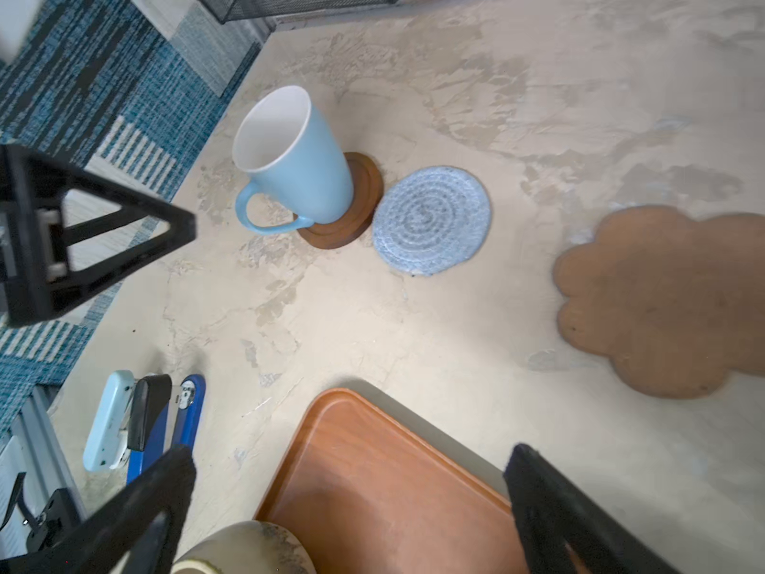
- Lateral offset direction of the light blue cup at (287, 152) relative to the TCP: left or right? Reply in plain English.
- To reach the light blue cup at (287, 152), the hand has to go left.
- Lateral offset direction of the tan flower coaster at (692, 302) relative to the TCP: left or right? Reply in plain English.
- To reach the tan flower coaster at (692, 302), the hand has to go right.
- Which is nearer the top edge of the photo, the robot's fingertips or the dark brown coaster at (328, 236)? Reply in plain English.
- The dark brown coaster at (328, 236) is nearer the top of the photo than the robot's fingertips.
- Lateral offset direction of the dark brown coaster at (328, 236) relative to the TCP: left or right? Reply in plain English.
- To reach the dark brown coaster at (328, 236), the hand has to go left.
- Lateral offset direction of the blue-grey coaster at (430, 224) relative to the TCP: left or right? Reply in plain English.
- To reach the blue-grey coaster at (430, 224), the hand has to go right.
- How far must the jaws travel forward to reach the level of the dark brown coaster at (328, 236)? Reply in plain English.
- Depth-wise, along the approach, the dark brown coaster at (328, 236) lies in front of the fingers by 10.3 inches.
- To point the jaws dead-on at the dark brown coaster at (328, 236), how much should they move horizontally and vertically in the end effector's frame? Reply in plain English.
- To line the gripper up with the dark brown coaster at (328, 236) in its own frame, it should move 0.7 inches left and 1.0 inches down.
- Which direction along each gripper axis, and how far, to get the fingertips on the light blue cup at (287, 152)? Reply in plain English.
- In the end effector's own frame, reaching the light blue cup at (287, 152) takes a move of 1.8 inches left, 2.3 inches up and 8.1 inches forward.
